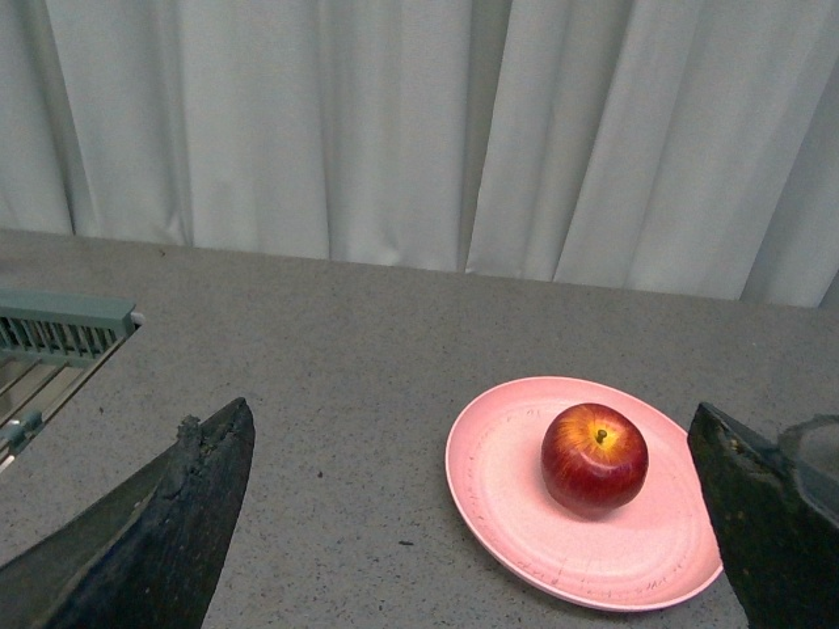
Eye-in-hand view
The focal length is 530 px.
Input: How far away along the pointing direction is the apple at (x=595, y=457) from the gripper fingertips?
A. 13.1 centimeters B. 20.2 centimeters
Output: B. 20.2 centimeters
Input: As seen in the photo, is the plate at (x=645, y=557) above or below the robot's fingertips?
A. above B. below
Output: B. below
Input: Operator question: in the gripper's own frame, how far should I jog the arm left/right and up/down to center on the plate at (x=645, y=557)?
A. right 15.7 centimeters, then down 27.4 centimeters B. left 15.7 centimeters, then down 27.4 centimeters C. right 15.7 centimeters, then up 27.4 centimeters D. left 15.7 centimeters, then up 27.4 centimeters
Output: A. right 15.7 centimeters, then down 27.4 centimeters
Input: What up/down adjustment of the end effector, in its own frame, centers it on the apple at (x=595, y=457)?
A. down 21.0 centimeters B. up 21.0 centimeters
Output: A. down 21.0 centimeters
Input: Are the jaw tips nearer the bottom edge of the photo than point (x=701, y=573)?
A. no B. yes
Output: A. no
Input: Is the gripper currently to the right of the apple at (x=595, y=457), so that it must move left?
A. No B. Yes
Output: A. No
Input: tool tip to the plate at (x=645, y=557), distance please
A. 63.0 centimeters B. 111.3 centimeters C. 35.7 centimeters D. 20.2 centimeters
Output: C. 35.7 centimeters
